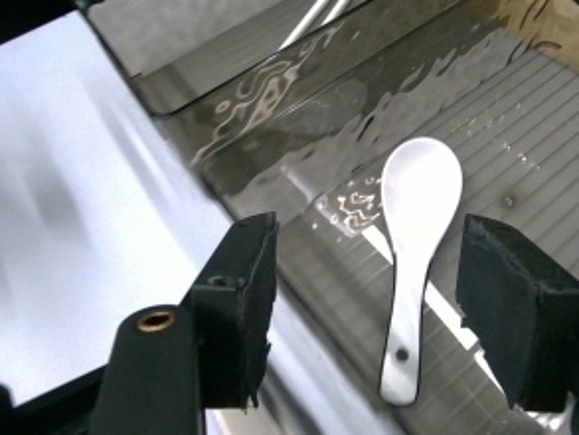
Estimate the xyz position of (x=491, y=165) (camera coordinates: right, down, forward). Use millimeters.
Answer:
(119, -31, 244)

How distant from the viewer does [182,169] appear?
29.2 cm

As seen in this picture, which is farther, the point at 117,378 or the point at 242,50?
the point at 242,50

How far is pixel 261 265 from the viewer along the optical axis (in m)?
0.083

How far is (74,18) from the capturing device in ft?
1.370

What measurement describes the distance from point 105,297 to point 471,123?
0.242 m

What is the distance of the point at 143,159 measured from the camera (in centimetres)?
30.4

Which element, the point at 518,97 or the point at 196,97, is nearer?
the point at 196,97

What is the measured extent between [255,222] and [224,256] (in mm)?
16

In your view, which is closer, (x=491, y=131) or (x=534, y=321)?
(x=534, y=321)

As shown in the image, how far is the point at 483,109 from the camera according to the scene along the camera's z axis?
10.49 inches

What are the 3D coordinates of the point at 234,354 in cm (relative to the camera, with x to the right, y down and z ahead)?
(-0.9, 2.3, 7.2)

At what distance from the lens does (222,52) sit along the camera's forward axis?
347 mm

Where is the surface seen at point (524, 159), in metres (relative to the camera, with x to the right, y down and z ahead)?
(0.138, -0.034, 0.241)

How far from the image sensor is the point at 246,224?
3.83 inches

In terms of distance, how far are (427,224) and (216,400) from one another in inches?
6.56

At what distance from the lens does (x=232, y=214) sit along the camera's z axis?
10.35 inches

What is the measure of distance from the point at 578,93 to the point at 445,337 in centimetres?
18.5

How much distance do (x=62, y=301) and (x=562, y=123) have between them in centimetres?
31.5

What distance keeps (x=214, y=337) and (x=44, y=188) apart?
0.285 meters

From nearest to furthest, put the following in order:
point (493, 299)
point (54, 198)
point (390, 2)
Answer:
point (493, 299) < point (390, 2) < point (54, 198)

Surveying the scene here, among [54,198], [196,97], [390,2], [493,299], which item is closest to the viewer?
[493,299]

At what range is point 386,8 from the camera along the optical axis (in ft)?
0.763
